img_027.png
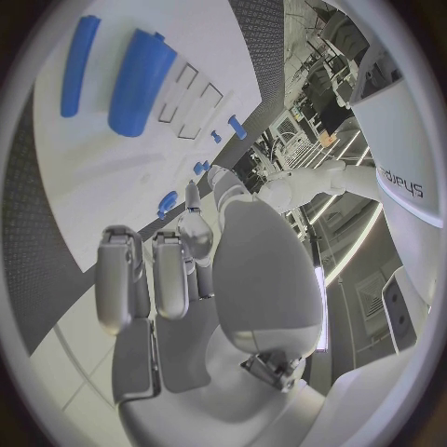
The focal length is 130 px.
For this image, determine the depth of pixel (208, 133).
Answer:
21.7 cm
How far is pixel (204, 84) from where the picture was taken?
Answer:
10.5 cm
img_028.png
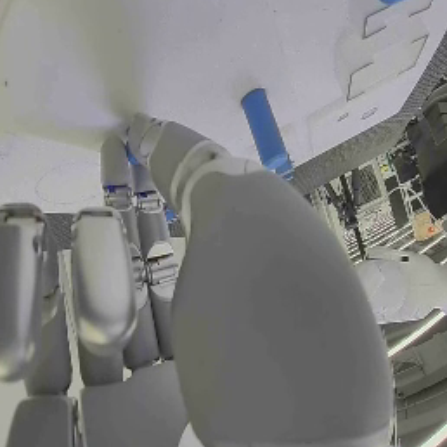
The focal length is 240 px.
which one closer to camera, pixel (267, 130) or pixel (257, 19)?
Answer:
pixel (257, 19)
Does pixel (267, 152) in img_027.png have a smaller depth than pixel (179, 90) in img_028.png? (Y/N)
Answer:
N
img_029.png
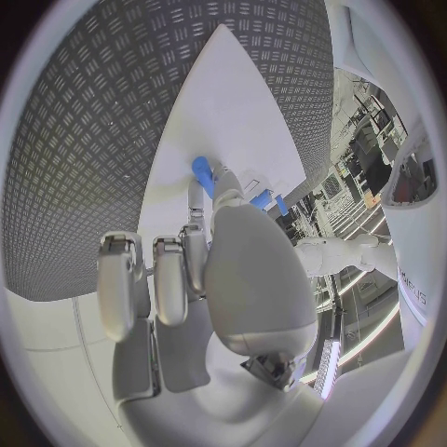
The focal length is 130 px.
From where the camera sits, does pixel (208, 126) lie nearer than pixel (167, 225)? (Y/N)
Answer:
Y
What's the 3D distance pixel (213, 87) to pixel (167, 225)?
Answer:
15.5 cm
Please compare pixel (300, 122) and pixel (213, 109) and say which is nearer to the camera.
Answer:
pixel (213, 109)
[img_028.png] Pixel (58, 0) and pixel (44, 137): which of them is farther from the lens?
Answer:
pixel (44, 137)
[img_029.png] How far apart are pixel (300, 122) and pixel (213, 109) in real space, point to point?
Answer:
11.8 cm
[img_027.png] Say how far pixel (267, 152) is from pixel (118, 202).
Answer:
81.5 cm
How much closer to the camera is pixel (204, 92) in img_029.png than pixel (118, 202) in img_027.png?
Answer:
9.2 cm
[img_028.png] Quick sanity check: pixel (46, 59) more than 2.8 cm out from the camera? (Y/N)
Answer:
Y
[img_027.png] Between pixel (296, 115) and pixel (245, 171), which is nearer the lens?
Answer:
pixel (245, 171)
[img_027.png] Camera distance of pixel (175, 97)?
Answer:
10.1 cm
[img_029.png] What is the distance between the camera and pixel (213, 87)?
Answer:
6.3 cm
